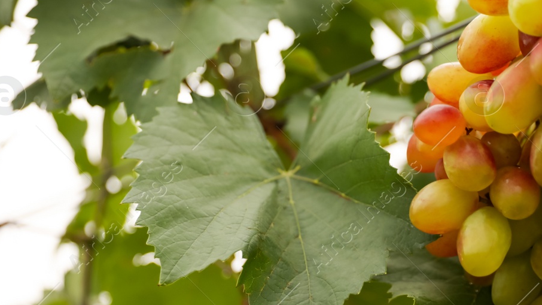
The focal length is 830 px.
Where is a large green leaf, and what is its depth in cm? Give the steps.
Location: (273, 203)
Endpoints: (130, 154), (422, 241)
Size in pixels = sqrt((422 - 130)^2 + (241 - 154)^2) = 305 px
Physical size ≈ 12.1 cm
Depth = focal length * physical size / size in pixels = 830 * 12.1 / 305 = 32.9 cm
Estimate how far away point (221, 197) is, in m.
0.335
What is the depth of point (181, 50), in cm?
38.1
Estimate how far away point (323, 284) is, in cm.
31.1
